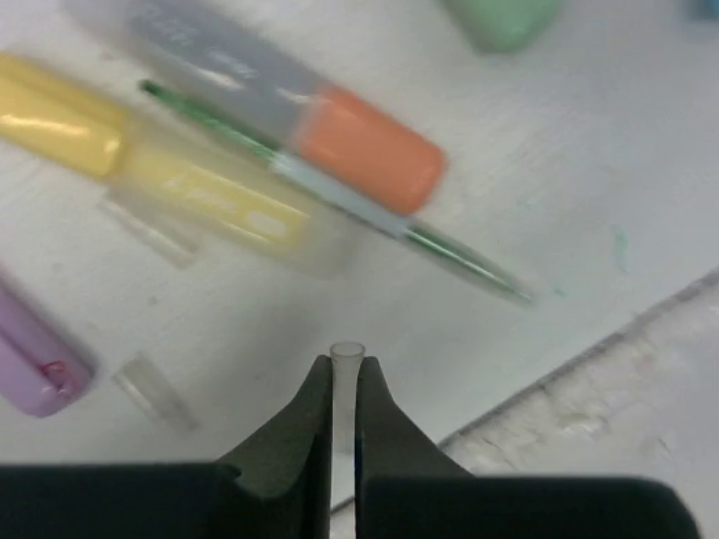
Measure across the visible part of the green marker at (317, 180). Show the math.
Actual span ≈ 14.6 cm
Endpoints: (140, 83), (533, 299)
Span in the image = √((533 − 140)² + (299 − 83)²) = 448 px
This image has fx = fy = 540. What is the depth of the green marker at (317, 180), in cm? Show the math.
Depth = focal length × actual span / span in the image = 540 × 14.6 / 448 = 17.6 cm
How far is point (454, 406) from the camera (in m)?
0.202
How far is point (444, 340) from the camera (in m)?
0.194
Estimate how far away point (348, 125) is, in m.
0.155
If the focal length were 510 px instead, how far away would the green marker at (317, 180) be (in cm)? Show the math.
Depth = focal length × actual span / span in the image = 510 × 14.6 / 448 = 16.6 cm
